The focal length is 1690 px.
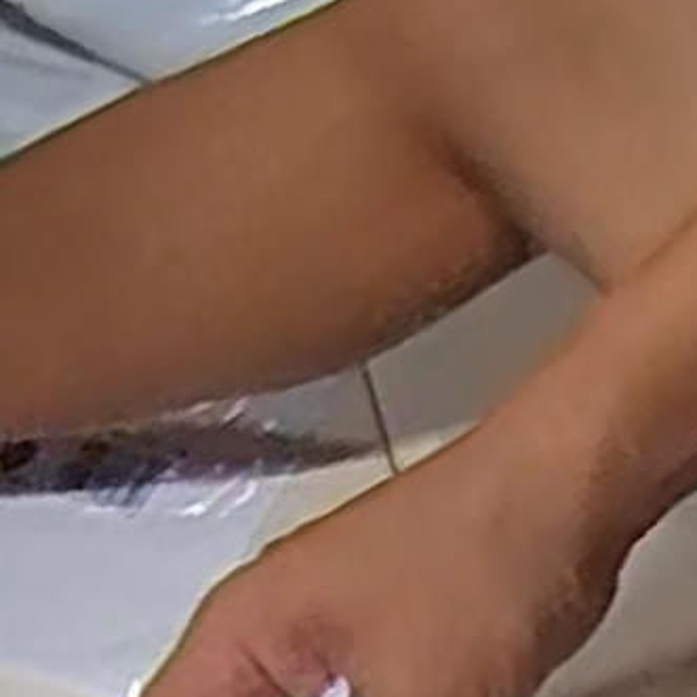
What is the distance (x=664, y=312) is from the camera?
0.375 meters

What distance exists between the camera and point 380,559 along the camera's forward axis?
0.367 m

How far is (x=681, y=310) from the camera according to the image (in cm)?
37.3

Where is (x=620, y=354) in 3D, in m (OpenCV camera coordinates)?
(0.060, 0.002, 0.374)

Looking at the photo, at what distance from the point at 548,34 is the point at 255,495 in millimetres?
202

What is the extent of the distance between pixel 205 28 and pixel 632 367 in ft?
1.420

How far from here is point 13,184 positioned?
20.92 inches

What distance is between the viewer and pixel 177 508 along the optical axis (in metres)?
0.585

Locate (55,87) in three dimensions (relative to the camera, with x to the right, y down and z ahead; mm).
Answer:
(-129, -115, 751)

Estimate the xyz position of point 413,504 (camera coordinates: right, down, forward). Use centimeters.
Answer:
(1.4, 3.4, 37.4)

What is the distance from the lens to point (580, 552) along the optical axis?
0.360 meters

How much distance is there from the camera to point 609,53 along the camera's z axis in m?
0.462

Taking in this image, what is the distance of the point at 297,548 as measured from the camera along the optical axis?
37.6 centimetres

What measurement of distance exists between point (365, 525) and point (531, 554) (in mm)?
38

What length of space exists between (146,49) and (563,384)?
43.0cm

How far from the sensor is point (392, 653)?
0.353 meters

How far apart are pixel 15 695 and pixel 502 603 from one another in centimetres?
22.7

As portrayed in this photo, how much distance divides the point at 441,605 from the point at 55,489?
0.869 ft
